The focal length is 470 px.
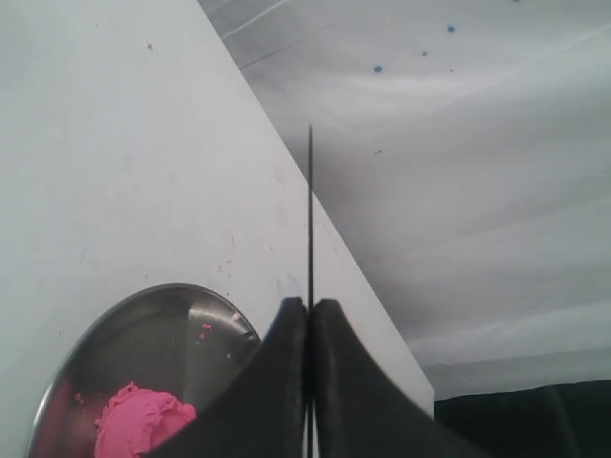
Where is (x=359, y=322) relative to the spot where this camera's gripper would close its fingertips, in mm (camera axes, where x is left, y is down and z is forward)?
(-84, 147, 613)

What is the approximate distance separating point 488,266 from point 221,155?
54.3 centimetres

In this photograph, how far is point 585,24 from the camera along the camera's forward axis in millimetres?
587

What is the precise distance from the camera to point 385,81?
26.96 inches

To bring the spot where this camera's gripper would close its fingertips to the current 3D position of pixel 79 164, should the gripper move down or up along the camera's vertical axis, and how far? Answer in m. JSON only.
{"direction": "up", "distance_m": 0.064}

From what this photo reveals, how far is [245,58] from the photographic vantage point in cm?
71.1

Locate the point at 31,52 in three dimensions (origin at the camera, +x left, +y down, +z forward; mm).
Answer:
(198, -112, 344)

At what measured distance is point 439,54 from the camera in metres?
0.649

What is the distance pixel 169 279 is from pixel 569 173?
59.4cm

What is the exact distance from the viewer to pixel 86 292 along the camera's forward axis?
1.076 ft

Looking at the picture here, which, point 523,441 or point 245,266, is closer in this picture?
point 245,266

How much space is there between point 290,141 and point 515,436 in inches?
75.79

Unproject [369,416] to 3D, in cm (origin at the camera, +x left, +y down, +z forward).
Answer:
(-0.9, 3.0, 6.9)

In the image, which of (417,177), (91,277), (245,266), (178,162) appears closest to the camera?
(91,277)

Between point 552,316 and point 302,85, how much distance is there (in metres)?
0.621

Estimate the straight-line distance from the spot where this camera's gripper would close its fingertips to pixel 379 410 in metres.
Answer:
0.050

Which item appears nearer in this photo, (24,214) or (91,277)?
(24,214)

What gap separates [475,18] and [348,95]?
197 mm

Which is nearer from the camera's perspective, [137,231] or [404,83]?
[137,231]

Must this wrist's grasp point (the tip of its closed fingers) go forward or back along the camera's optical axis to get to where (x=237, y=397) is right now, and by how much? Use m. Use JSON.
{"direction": "back", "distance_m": 0.045}

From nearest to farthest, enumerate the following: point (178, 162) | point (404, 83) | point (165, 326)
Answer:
point (165, 326) < point (178, 162) < point (404, 83)

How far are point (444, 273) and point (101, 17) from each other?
0.683 meters

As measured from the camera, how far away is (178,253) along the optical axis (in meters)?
0.419

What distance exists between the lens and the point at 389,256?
86.0 centimetres

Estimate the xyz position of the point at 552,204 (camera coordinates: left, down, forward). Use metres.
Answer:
(-0.383, -0.004, 0.733)

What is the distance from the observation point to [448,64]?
65.3 cm

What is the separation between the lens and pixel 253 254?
0.525m
